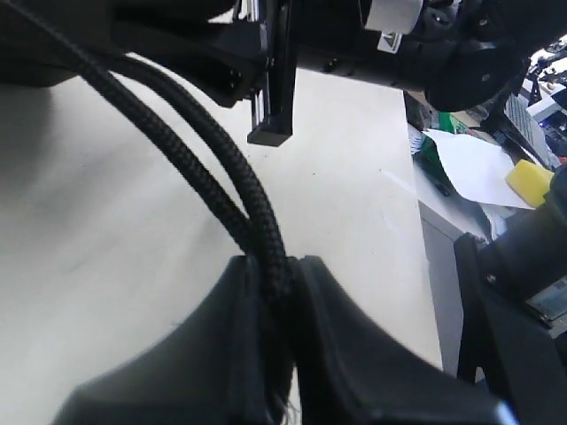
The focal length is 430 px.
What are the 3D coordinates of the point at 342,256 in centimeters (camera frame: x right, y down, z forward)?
(5.5, 5.8, 39.7)

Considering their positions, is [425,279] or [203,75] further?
[425,279]

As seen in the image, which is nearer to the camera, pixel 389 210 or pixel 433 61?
pixel 433 61

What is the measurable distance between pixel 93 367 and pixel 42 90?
216mm

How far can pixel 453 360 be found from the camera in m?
0.430

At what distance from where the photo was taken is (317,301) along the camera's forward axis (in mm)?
92

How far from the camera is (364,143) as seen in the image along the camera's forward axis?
59.8cm

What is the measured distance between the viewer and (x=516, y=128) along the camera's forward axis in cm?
116.7

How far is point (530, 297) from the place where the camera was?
0.444 m

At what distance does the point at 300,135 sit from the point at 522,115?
1.058 meters

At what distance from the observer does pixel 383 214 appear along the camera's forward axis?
0.491 metres

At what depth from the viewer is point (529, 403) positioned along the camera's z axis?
0.380m

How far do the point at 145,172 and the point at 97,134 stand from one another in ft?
0.151

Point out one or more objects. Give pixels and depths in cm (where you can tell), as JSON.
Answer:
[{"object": "cord", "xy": [239, 166]}, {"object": "yellow sponge", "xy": [527, 181], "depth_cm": 100.5}]

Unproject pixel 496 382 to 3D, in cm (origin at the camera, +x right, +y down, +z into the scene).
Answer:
(19.2, 17.0, 39.4)

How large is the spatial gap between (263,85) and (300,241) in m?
0.175

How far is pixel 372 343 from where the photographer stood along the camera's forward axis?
7.6cm

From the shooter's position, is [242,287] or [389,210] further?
[389,210]
